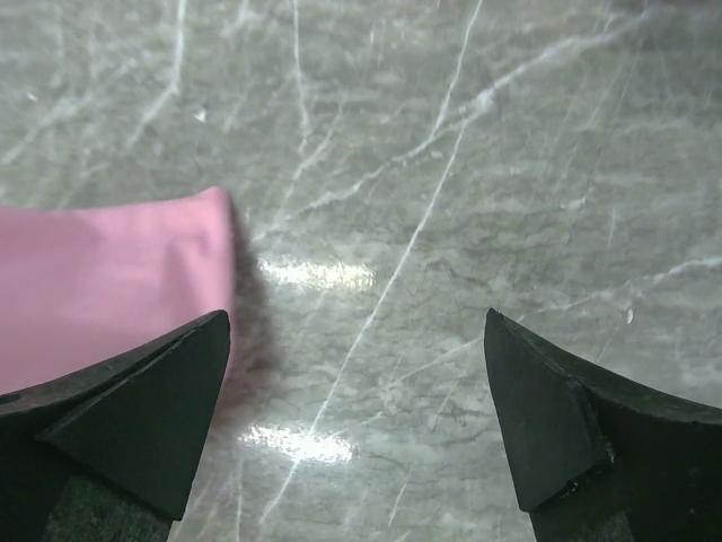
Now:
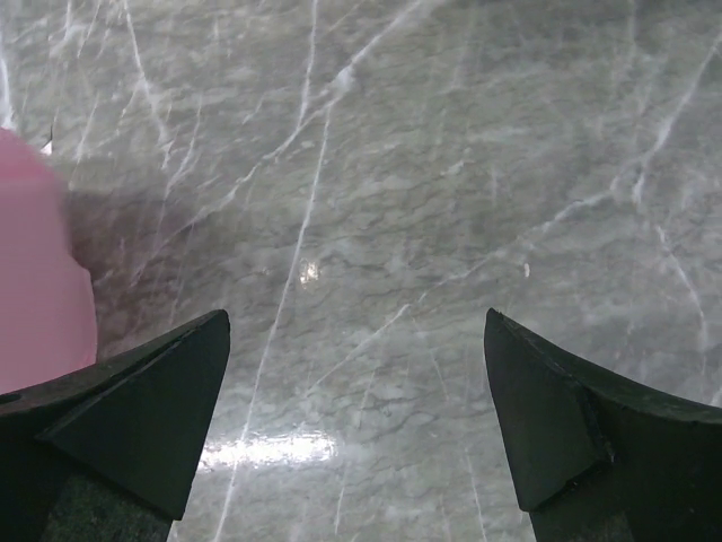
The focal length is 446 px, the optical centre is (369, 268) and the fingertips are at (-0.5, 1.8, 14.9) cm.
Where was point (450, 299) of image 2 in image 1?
[546, 328]
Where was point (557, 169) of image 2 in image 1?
[681, 224]
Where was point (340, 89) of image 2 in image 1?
[477, 109]
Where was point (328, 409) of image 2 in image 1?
[407, 405]
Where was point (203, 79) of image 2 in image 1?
[351, 78]
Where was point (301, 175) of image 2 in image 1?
[425, 182]
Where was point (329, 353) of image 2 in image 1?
[418, 353]
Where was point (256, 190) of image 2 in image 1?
[380, 187]
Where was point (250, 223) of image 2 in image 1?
[368, 216]
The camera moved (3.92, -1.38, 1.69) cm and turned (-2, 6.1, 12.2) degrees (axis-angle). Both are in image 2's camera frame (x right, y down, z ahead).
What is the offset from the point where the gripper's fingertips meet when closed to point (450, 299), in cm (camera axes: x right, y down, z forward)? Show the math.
In image 1: (546, 328)
Lens distortion: small
Corrected for the turn = (546, 328) rotated by (2, -6.1, -12.2) degrees = (500, 278)
Parallax in x = 500 - 450 = 50 px
Pixels from centre = 500 - 369 = 131 px
Depth = (focal length * move right - pixels from centre * move ahead) / parallax = (446 * 3.92 - 131 * 1.69) / 50 = (1748.32 - 221.39) / 50 = 1526.93 / 50 = 30.5 cm
Right of the camera = (x - centre x) * depth / focal length = (450 - 369) * 30.5 / 446 = 5.5 cm
Down from the camera = (y - centre y) * depth / focal length = (299 - 268) * 30.5 / 446 = 2.1 cm
Offset = (right, down, depth) - fingertips = (5.5, 2.1, 30.5) - (-0.5, 1.8, 14.9) = (6.0, 0.3, 15.6) cm
If I closed now, would that point be between the fingertips? no
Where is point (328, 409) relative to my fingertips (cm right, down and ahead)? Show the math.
In image 1: (407, 405)
Lens distortion: small
Corrected for the turn = (407, 405) rotated by (2, -6.1, -12.2) degrees = (386, 381)
Parallax in x = 386 - 328 = 58 px
Pixels from centre = 386 - 369 = 17 px
Depth = (focal length * move right - pixels from centre * move ahead) / parallax = (446 * 3.92 - 17 * 1.69) / 58 = (1748.32 - 28.73) / 58 = 1719.59 / 58 = 29.6 cm
Right of the camera = (x - centre x) * depth / focal length = (328 - 369) * 29.6 / 446 = -2.7 cm
Down from the camera = (y - centre y) * depth / focal length = (409 - 268) * 29.6 / 446 = 9.4 cm
Offset = (right, down, depth) - fingertips = (-2.7, 9.4, 29.6) - (-0.5, 1.8, 14.9) = (-2.2, 7.6, 14.7) cm
If I closed now, would that point be between the fingertips? no
